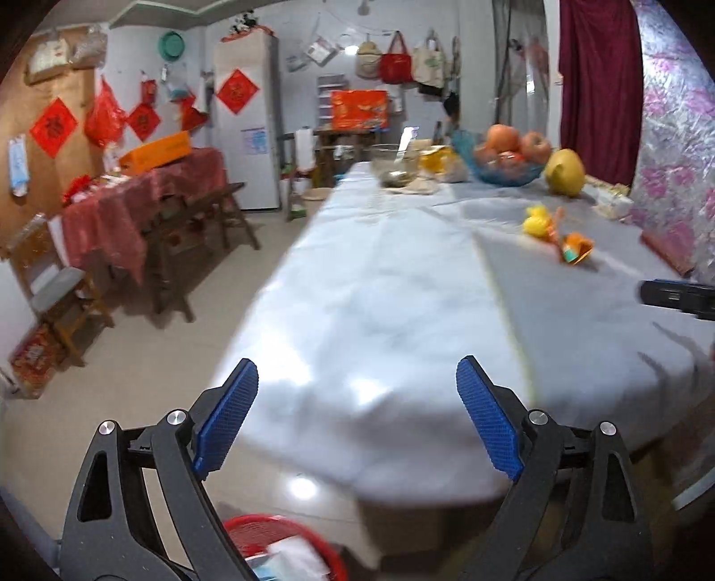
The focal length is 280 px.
How far into the scene is the desk near (384, 291), counting from the camera in millimetres? Tell me briefly. About 237 mm from the camera.
Which one is farther, camera-wise: the yellow pomelo near (565, 172) or the surface at (265, 171)? Answer in a sentence. The surface at (265, 171) sits farther back.
what's the real distance the desk near (384, 291) to the yellow pomelo near (565, 172)
(Unit: millimetres) Tell me briefly. 649 mm or so.
